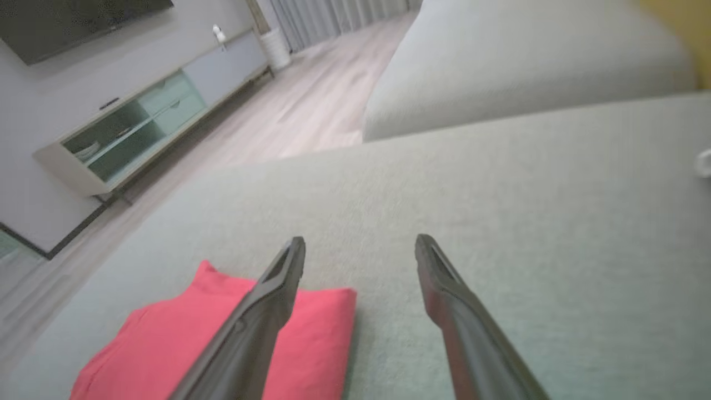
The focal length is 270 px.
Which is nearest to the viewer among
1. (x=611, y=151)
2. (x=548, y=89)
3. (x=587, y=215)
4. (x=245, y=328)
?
(x=245, y=328)

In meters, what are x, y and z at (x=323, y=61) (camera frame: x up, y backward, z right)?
(1.544, -2.612, -0.311)

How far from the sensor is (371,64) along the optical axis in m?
1.987

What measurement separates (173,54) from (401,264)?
116.79 inches

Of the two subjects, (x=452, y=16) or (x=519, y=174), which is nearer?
(x=519, y=174)

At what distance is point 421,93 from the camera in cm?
52.9

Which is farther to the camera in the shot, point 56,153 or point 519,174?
point 56,153

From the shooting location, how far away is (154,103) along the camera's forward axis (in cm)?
183.5

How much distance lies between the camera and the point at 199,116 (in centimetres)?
213.2

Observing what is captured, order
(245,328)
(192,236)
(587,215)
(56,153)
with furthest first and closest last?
(56,153)
(192,236)
(587,215)
(245,328)

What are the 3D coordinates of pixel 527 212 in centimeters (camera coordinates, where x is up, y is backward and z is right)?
(0.8, -20.8, 13.2)

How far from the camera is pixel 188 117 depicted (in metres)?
2.052

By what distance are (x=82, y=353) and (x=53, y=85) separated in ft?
7.313

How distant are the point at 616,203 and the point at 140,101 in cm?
237.6

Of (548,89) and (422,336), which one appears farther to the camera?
(548,89)

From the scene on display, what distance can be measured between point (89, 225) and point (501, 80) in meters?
2.373

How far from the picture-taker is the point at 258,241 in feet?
1.017

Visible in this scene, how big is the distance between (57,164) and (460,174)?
2.210m

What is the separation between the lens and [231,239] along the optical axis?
33.6cm

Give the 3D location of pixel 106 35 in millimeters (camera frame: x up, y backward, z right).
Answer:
(1318, -1818, -1751)

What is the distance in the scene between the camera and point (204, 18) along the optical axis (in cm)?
251.8

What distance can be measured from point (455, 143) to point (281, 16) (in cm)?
421.1

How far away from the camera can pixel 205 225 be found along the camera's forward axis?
39.3cm
